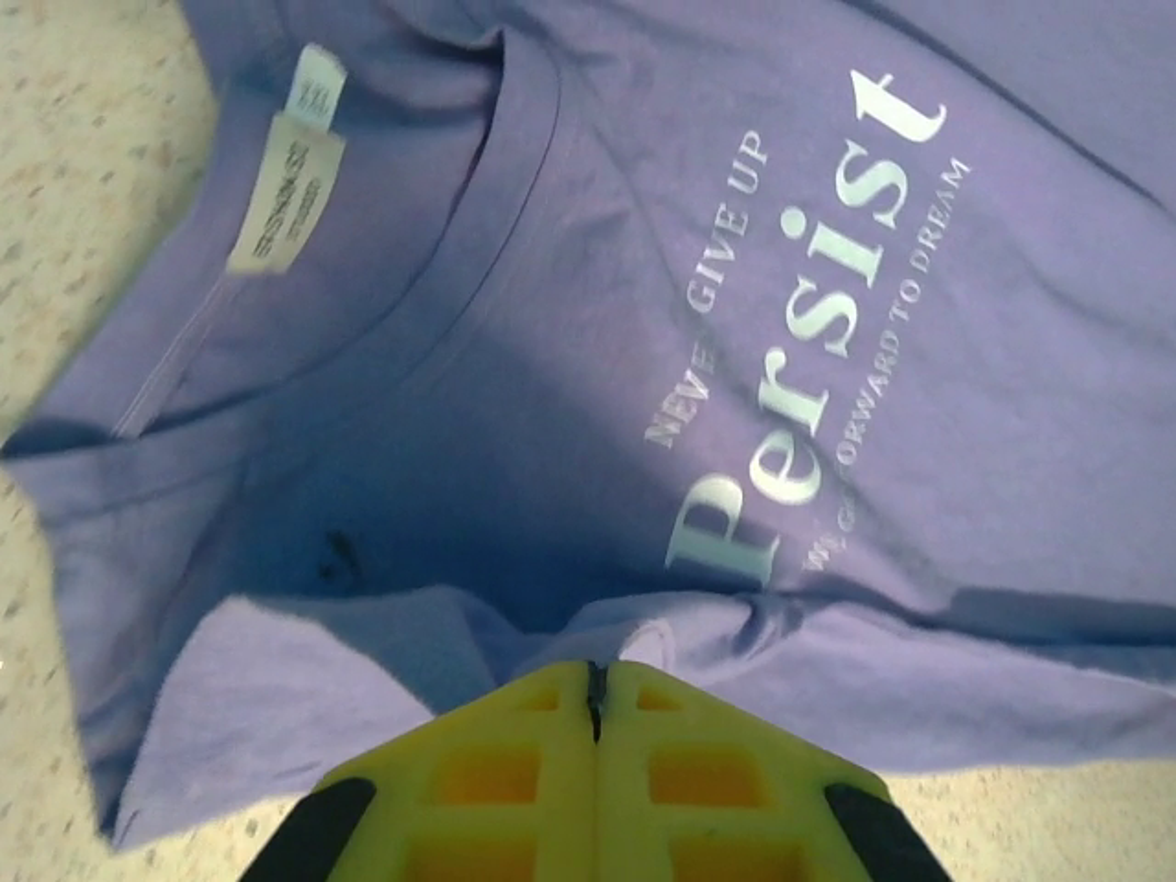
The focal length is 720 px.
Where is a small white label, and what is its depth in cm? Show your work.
Pixel: (320, 78)
Endpoints: (305, 122), (327, 52)
Apparent size = sqrt((327 - 305)^2 + (122 - 52)^2) = 73 px
True size ≈ 2.0 cm
Depth = focal length * true size / apparent size = 720 * 2.0 / 73 = 19.7 cm
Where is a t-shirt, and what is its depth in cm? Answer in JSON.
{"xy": [721, 344], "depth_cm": 25.0}
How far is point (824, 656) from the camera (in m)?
0.295
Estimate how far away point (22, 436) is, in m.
0.181
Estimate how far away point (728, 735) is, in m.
0.070
